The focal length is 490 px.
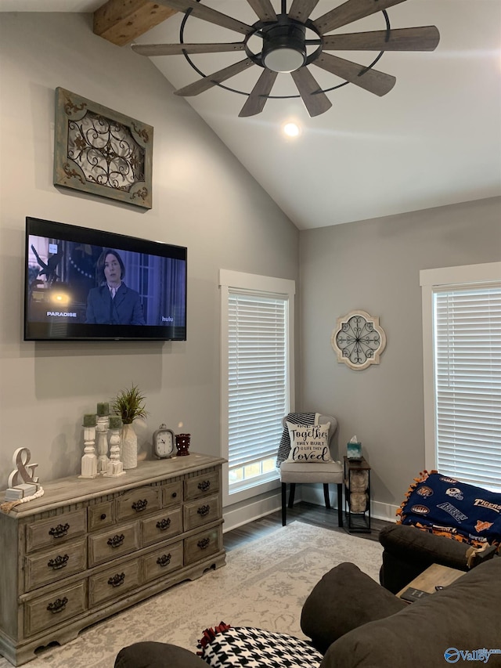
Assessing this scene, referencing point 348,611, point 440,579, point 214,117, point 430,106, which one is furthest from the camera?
point 214,117

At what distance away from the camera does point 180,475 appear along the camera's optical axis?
10.4 feet

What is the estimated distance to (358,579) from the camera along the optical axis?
1.76 m

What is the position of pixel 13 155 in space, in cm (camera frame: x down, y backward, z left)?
(-103, -280, 136)

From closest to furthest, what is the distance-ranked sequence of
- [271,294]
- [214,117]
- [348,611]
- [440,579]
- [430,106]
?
[348,611]
[440,579]
[430,106]
[214,117]
[271,294]

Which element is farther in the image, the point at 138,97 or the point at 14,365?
the point at 138,97

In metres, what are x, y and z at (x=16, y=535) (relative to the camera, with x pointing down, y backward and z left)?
(0.97, -2.35, 1.13)

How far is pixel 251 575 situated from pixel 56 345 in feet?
6.53

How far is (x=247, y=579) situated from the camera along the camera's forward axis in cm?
324

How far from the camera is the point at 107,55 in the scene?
333cm

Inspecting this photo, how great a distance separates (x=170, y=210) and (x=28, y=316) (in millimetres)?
1457

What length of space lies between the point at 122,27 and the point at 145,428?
2.67 metres

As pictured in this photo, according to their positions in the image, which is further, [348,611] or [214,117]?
[214,117]

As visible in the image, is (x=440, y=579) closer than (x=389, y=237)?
Yes

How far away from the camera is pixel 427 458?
4.11 metres

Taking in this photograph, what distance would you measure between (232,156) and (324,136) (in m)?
0.89

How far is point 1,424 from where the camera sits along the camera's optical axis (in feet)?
8.89

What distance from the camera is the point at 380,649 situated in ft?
2.87

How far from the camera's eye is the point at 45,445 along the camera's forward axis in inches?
114

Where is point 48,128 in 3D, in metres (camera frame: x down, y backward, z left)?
(-1.25, -2.96, 1.23)

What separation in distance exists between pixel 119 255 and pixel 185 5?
174cm

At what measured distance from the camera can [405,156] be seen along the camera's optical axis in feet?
12.4

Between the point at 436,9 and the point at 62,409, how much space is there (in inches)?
125
